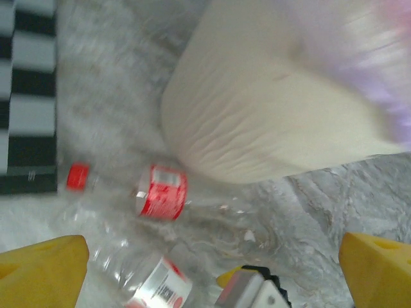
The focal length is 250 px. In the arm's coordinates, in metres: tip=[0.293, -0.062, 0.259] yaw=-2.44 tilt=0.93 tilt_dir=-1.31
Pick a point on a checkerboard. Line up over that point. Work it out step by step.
Checkerboard: at (29, 95)
Where the gripper would land: (107, 249)
Offset right in the picture ≈ -0.107 m
Offset up in the picture ≈ 0.155 m
Picture right, in the arm's axes = (cos(yaw), sin(yaw)) = (cos(-2.44), sin(-2.44)) = (-0.764, -0.645)
Picture up, in the arm's axes = (-sin(yaw), cos(yaw)) = (0.645, -0.764)
Move = offset right × picture right + offset up × picture up = -0.107 × (-0.764, -0.645) + 0.155 × (0.645, -0.764) = (0.182, -0.049) m
Goal = tip + move = (0.293, -0.062) + (0.182, -0.049) = (0.475, -0.111) m
Distance to move = √(0.182² + (-0.049)²) = 0.188 m
Lined up already (within 0.02 m)? 0.188 ≥ 0.02, so no
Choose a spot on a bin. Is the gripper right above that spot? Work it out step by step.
Bin: at (257, 122)
Where the gripper would land: (107, 249)
Offset right in the picture ≈ 0.078 m
Offset up in the picture ≈ 0.100 m
Picture right, in the arm's axes = (cos(yaw), sin(yaw)) = (cos(-2.44), sin(-2.44)) = (-0.764, -0.645)
Picture up, in the arm's axes = (-sin(yaw), cos(yaw)) = (0.645, -0.764)
Move = offset right × picture right + offset up × picture up = 0.078 × (-0.764, -0.645) + 0.100 × (0.645, -0.764) = (0.005, -0.127) m
Goal = tip + move = (0.293, -0.062) + (0.005, -0.127) = (0.298, -0.189) m
Distance to move = √(0.005² + (-0.127)²) = 0.127 m
Lined up (within 0.02 m)? 0.127 ≥ 0.02, so no
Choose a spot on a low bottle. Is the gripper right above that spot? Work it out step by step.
Low bottle: at (161, 288)
Where the gripper would land: (107, 249)
Offset right in the picture ≈ 0.049 m
Offset up in the picture ≈ -0.038 m
Picture right, in the arm's axes = (cos(yaw), sin(yaw)) = (cos(-2.44), sin(-2.44)) = (-0.764, -0.645)
Picture up, in the arm's axes = (-sin(yaw), cos(yaw)) = (0.645, -0.764)
Move = offset right × picture right + offset up × picture up = 0.049 × (-0.764, -0.645) + (-0.038) × (0.645, -0.764) = (-0.062, -0.003) m
Goal = tip + move = (0.293, -0.062) + (-0.062, -0.003) = (0.231, -0.065) m
Distance to move = √((-0.062)² + (-0.003)²) = 0.062 m
Lined up (within 0.02 m)? 0.062 ≥ 0.02, so no
